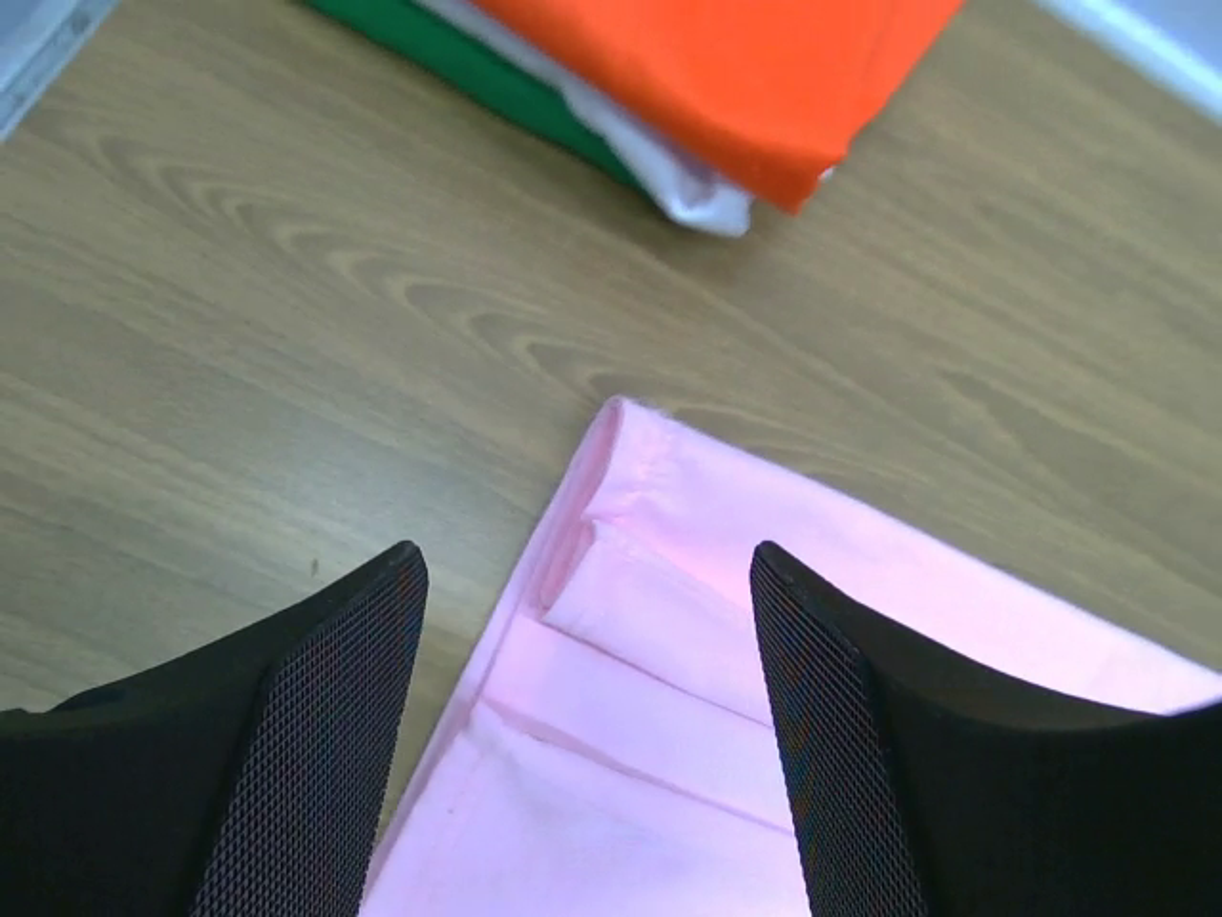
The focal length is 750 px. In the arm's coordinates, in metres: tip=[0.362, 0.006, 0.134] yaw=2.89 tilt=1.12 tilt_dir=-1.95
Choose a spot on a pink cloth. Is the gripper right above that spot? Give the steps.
Pink cloth: pixel (600, 778)
Going straight down, the gripper lands at: (511, 596)
Offset right in the picture ≈ 0.034 m
Offset up in the picture ≈ -0.063 m
Picture right, in the arm's axes = (cos(yaw), sin(yaw)) = (cos(2.89), sin(2.89)) = (-0.969, 0.249)
Picture up, in the arm's axes = (-sin(yaw), cos(yaw)) = (-0.249, -0.969)
Move = offset right × picture right + offset up × picture up = 0.034 × (-0.969, 0.249) + (-0.063) × (-0.249, -0.969) = (-0.017, 0.070) m
Target = tip + move = (0.362, 0.006) + (-0.017, 0.070) = (0.345, 0.076) m
Distance to move = √((-0.017)² + 0.070²) = 0.072 m
Lined up (within 0.02 m)? 0.072 ≥ 0.02, so no
